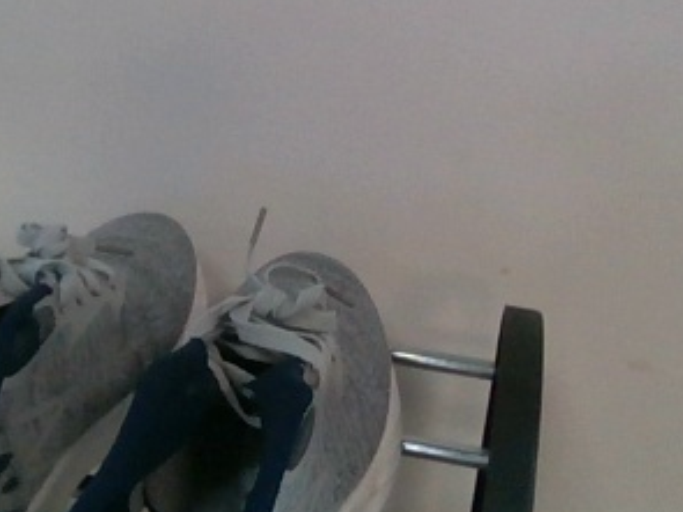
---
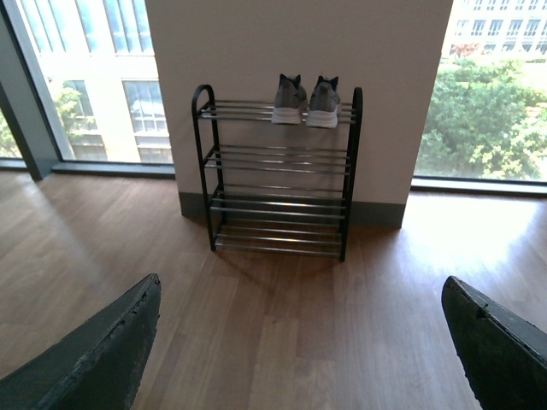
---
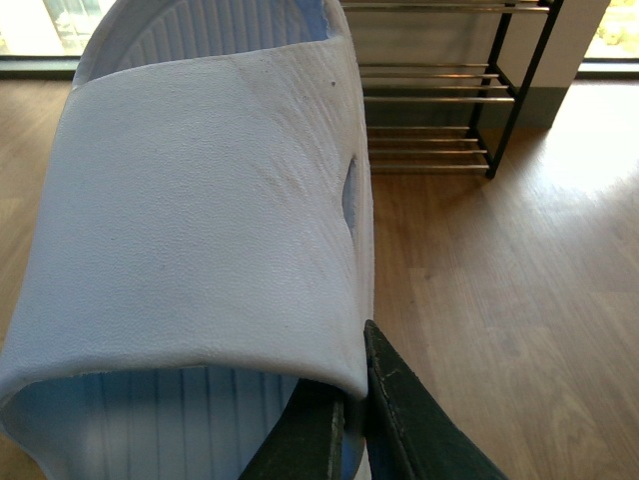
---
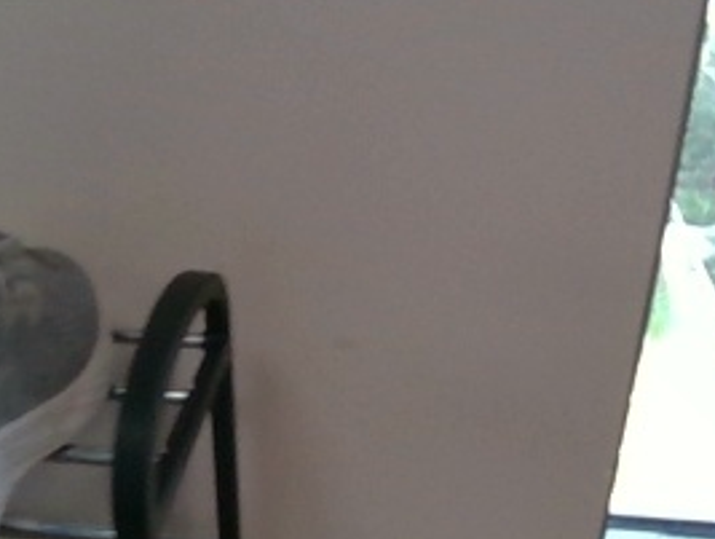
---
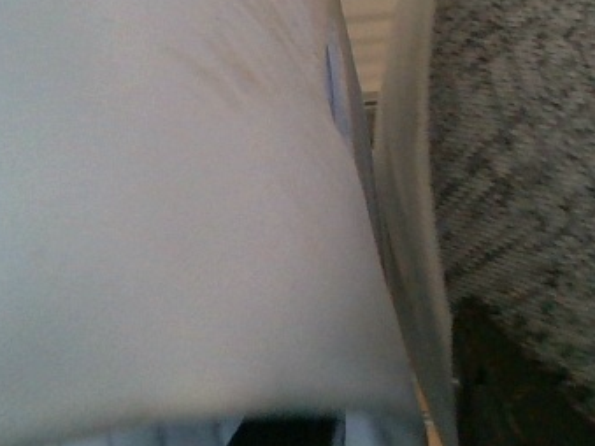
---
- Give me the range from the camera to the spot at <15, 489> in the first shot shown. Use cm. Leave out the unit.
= 30.7
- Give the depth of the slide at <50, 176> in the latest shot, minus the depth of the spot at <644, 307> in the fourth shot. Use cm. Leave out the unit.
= -46.9
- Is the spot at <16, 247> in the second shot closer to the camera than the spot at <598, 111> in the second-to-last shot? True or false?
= False
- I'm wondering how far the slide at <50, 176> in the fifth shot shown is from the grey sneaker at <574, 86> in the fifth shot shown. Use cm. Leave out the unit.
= 6.6
